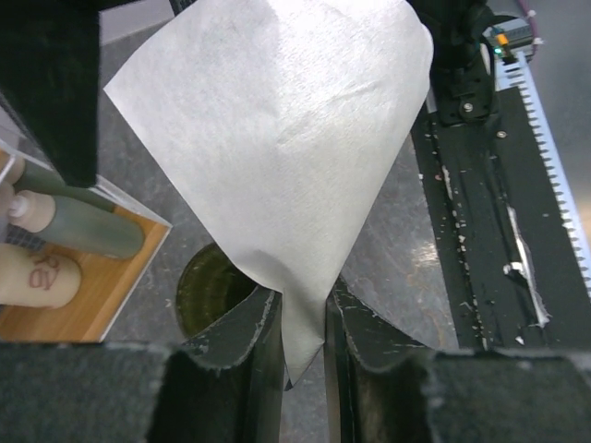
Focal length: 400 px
pixel x=250, y=160 depth estimate - 10 cm
closest to lens, pixel x=434, y=316 or pixel x=93, y=293 - Pixel x=434, y=316
pixel x=92, y=226 depth value - 51 cm
pixel x=134, y=180 depth value - 65 cm
